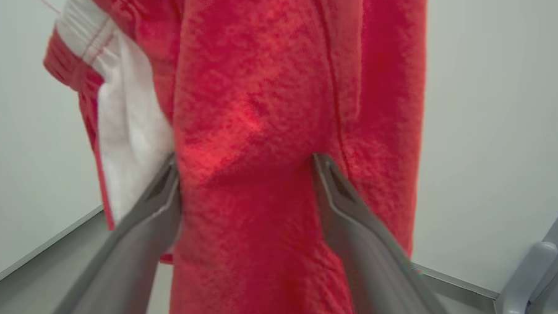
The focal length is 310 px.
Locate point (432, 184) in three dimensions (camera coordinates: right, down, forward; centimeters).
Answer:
(30.4, 5.3, 65.2)

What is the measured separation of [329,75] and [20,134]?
0.641 m

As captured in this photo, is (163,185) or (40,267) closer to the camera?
(163,185)

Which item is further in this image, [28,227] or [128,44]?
[28,227]

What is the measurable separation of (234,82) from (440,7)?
551mm

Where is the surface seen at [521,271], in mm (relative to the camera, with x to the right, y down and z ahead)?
(471, 222, 656)

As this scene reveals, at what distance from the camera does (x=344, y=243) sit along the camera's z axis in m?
0.084

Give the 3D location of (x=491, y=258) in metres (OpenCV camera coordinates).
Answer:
(0.427, 0.203, 0.676)

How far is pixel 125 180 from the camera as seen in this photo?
10.5cm

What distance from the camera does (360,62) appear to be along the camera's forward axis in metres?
0.112

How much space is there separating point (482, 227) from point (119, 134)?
2.390 feet

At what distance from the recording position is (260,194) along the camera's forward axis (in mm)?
109

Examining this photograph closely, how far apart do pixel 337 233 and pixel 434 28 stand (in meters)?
0.559

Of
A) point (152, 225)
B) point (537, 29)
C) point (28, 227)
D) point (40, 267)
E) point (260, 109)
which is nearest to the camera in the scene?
point (152, 225)

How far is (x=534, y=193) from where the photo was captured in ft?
1.952

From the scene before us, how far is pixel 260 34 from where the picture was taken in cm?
9.7

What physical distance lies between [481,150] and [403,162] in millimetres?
564

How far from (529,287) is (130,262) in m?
0.821

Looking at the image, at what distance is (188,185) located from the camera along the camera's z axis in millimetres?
99

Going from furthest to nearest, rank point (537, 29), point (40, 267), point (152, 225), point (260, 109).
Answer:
1. point (40, 267)
2. point (537, 29)
3. point (260, 109)
4. point (152, 225)

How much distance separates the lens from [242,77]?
99 millimetres

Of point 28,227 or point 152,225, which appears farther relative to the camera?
point 28,227

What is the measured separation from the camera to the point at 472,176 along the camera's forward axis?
0.619 m
